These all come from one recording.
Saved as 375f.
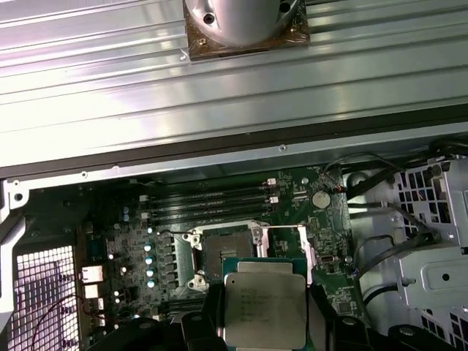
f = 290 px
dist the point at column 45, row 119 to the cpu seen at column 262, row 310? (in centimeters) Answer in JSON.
{"estimate_cm": 39.6}

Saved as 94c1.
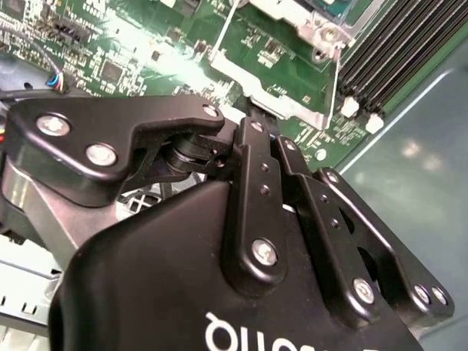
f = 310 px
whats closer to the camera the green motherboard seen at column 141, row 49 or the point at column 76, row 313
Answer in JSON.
{"estimate": "point at column 76, row 313"}

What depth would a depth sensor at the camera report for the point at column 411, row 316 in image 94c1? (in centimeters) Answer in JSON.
{"estimate_cm": 9.0}

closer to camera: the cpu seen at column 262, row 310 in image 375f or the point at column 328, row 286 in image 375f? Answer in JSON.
{"estimate": "cpu seen at column 262, row 310 in image 375f"}

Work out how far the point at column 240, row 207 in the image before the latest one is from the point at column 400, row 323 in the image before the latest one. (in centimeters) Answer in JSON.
{"estimate_cm": 22.6}

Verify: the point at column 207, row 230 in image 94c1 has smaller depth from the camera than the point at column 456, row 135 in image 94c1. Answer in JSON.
{"estimate": true}

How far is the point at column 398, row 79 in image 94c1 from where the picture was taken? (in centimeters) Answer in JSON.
{"estimate_cm": 17.9}

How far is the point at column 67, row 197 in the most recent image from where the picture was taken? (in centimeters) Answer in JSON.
{"estimate_cm": 7.1}

